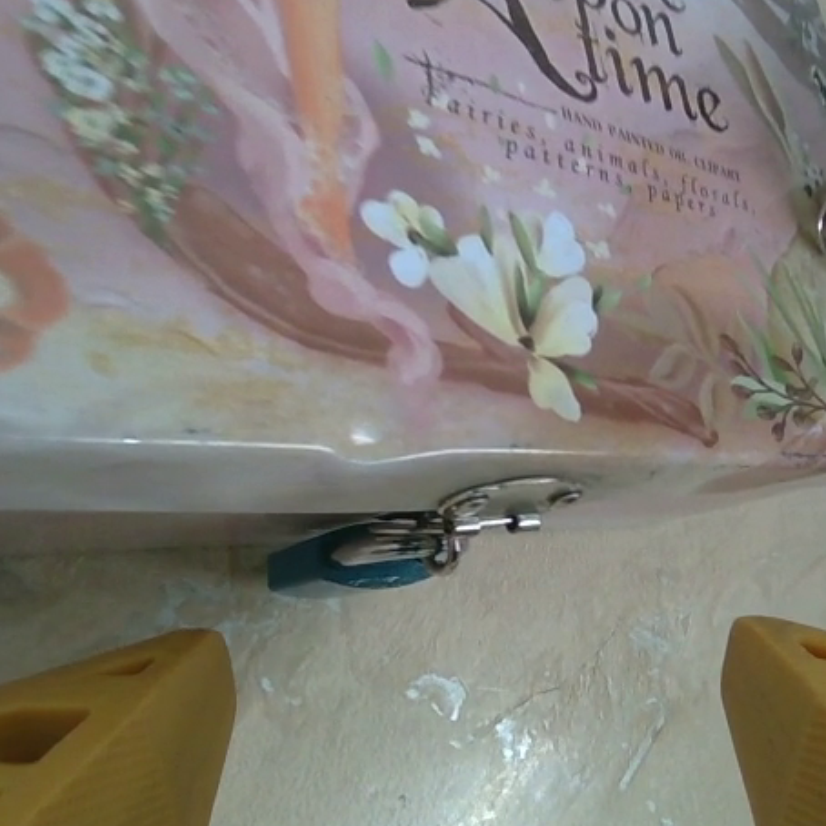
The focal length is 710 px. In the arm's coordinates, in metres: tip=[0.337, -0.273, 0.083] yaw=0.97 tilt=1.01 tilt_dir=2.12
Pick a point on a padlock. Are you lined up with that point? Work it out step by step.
Padlock: at (341, 564)
Spot straight below the gripper: (293, 673)
Gap right in the image ≈ -0.010 m (measured in the arm's xy plane; from this camera angle, the point appears right of the landing spot)
Gap up in the image ≈ 0.013 m
Image right, in the arm's axes = (cos(yaw), sin(yaw)) = (cos(0.97), sin(0.97)) = (0.565, 0.825)
Image up, in the arm's axes = (-sin(yaw), cos(yaw)) = (-0.825, 0.565)
Move = gap right × image right + gap up × image up = -0.010 × (0.565, 0.825) + 0.013 × (-0.825, 0.565) = (-0.016, -0.001) m
Goal = tip + move = (0.337, -0.273) + (-0.016, -0.001) = (0.321, -0.274) m
Length of the move = √((-0.016)² + (-0.001)²) = 0.016 m
Lined up (within 0.02 m)? 0.016 < 0.02, so yes
